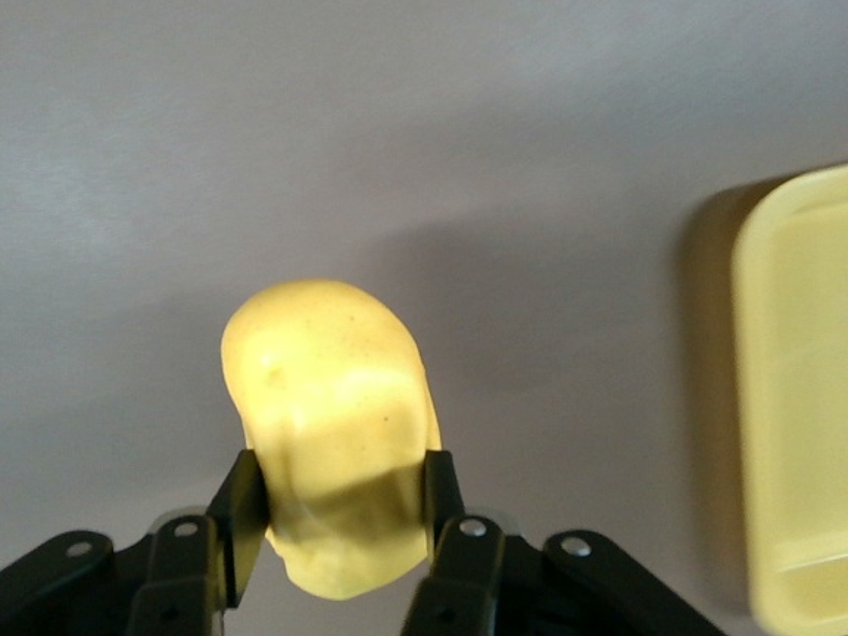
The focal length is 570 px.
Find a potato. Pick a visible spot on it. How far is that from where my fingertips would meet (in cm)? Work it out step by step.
Where the fingertips would meet: pixel (345, 506), depth ≈ 16.4 cm
Potato: pixel (330, 426), depth ≈ 15.0 cm
Forward = object depth - fingertip depth = 15.0 - 16.4 = -1.4 cm
Right of the fingertips ≈ -0.3 cm
Down from the fingertips ≈ -2.7 cm
Distance = √(forward² + right² + down²) = √((-1.4)² + (-0.3)² + (-2.7)²) = 3.1 cm
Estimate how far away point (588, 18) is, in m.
0.260
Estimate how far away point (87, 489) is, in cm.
29.6
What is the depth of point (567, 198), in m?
0.277
